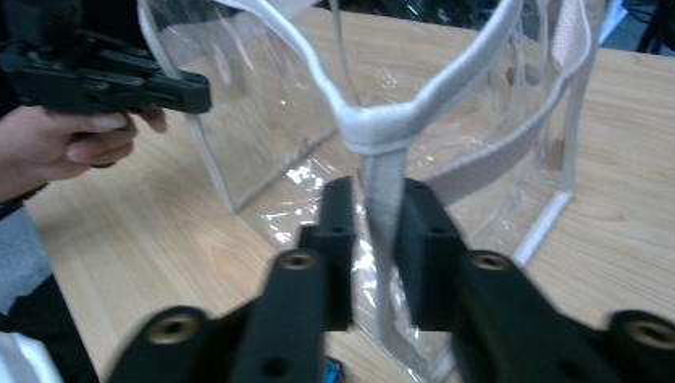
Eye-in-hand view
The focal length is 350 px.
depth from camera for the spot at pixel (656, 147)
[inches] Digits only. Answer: 12.2
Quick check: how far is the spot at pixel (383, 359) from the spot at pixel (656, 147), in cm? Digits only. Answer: 30.4
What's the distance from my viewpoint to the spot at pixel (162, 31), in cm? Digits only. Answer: 25.3
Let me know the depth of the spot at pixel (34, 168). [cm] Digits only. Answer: 29.8
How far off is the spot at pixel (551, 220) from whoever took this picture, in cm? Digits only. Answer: 27.7
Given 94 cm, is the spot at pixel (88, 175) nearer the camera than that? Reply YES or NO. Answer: YES
